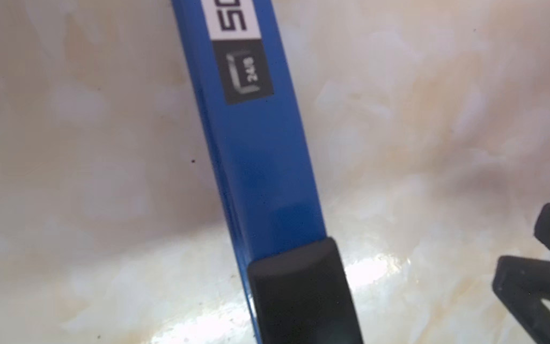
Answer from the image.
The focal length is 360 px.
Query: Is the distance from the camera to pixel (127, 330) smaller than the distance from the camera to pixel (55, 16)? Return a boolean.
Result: false
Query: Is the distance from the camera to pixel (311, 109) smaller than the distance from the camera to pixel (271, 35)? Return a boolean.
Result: false
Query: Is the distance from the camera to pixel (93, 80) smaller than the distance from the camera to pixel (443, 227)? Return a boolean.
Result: true
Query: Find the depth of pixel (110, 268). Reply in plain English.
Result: Relative to the camera, pixel (110, 268) sits at a depth of 14.5 centimeters.
